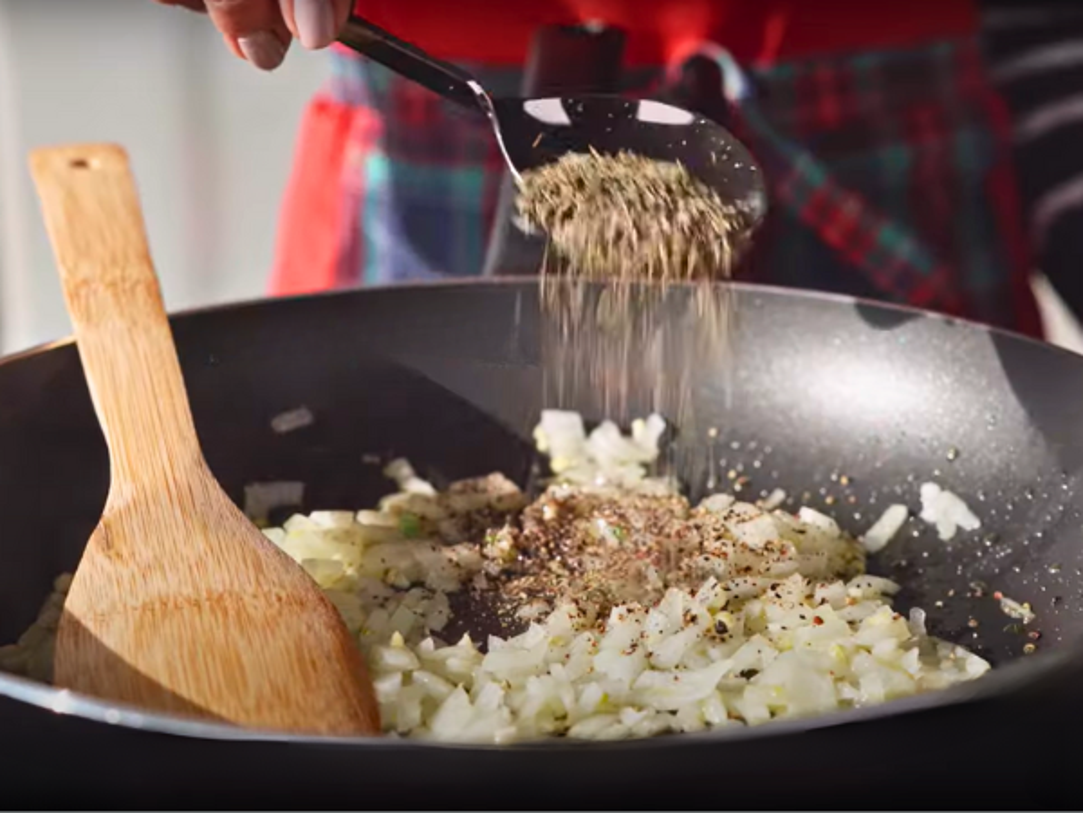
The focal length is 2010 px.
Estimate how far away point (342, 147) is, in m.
0.820
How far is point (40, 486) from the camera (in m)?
0.624
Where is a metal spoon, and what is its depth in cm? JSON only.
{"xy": [582, 121], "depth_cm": 63.5}
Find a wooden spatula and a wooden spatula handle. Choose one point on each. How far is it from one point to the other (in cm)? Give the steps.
Wooden spatula: at (172, 513), depth ~ 56.5 cm
Wooden spatula handle: at (118, 308), depth ~ 58.7 cm
Offset in the image plane ~ 6.2 cm
Depth offset = 58.7 - 56.5 = 2.2 cm
Distance = sqrt(offset in the image plane**2 + depth offset**2) = sqrt(6.2**2 + 2.2**2) = 6.6 cm
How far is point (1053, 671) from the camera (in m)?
0.451
